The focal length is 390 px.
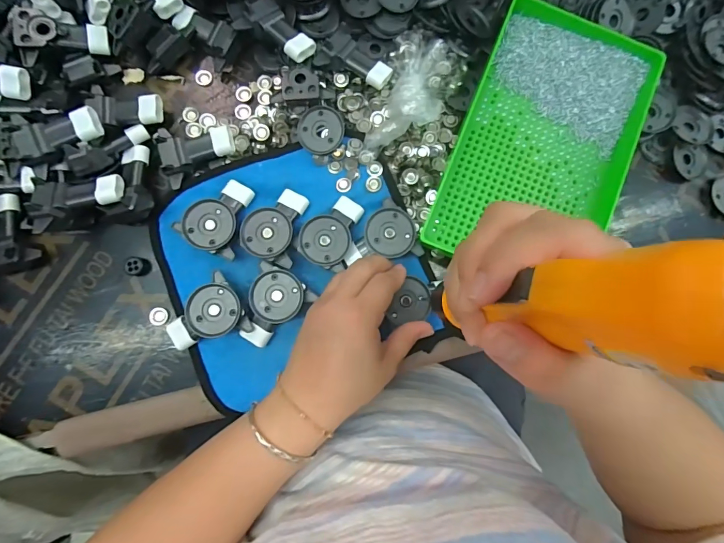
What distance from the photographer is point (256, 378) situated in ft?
1.109

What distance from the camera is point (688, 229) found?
1.220ft

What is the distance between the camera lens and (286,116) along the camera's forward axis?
0.360 metres

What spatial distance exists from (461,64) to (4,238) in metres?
0.427

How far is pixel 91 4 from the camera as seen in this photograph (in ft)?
1.090

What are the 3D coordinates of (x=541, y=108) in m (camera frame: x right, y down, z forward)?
(0.167, -0.152, 0.350)

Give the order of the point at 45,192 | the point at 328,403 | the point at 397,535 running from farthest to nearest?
the point at 45,192 → the point at 328,403 → the point at 397,535

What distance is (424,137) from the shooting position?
364 mm

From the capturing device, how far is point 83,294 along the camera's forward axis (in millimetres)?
351

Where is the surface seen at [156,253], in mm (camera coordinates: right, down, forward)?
(-181, -17, 351)

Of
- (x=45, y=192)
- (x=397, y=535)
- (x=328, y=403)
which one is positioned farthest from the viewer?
(x=45, y=192)

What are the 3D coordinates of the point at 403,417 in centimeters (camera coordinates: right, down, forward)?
(3.5, 12.2, 33.9)

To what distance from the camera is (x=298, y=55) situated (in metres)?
0.332

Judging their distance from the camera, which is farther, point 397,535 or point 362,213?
point 362,213

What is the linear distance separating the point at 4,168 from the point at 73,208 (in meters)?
0.085

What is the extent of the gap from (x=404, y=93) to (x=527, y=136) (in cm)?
12.2

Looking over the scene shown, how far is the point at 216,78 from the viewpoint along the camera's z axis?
369 mm

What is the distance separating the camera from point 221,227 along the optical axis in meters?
0.332

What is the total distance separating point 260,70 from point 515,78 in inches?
9.63

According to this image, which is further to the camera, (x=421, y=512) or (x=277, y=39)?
(x=277, y=39)

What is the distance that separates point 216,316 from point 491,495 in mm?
239

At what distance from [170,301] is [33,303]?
0.114 m

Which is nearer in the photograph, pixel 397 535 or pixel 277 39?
pixel 397 535
